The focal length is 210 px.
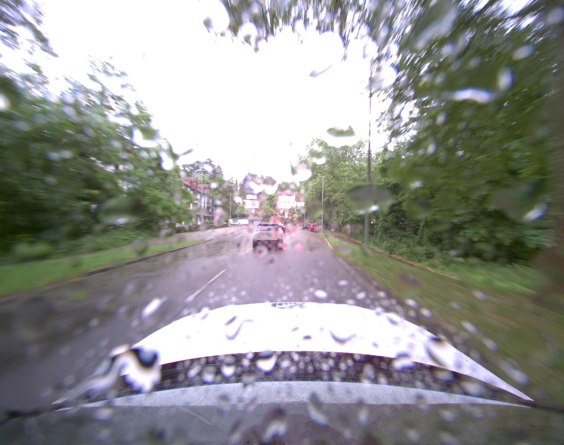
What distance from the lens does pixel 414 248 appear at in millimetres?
16378

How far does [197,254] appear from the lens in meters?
10.4

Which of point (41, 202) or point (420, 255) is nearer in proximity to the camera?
point (41, 202)

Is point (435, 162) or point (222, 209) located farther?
point (222, 209)

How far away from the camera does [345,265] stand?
739 centimetres

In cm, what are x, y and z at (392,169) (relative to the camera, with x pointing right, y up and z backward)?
(385, 182, -739)

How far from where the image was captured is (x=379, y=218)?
2668cm

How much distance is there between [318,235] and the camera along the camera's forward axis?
85.0 feet

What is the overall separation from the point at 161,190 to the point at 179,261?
1177 centimetres

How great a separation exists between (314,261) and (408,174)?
4.70m

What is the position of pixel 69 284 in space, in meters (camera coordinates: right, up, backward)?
(-5.55, -1.60, -5.68)

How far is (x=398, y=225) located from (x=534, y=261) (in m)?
10.4

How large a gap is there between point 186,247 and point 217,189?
50.6 metres

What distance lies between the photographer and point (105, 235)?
1534cm

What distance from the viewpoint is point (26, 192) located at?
29.6ft

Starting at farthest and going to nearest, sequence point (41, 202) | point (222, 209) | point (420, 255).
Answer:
point (222, 209)
point (420, 255)
point (41, 202)

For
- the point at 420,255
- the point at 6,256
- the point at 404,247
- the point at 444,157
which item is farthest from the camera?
the point at 404,247

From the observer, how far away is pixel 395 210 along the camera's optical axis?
73.5 ft

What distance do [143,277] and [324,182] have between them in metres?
31.7

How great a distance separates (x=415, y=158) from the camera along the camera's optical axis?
6.47 meters

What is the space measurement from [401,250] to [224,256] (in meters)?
14.6

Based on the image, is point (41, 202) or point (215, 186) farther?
point (215, 186)

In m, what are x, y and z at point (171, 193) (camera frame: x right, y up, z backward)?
(-10.16, 2.67, -19.82)
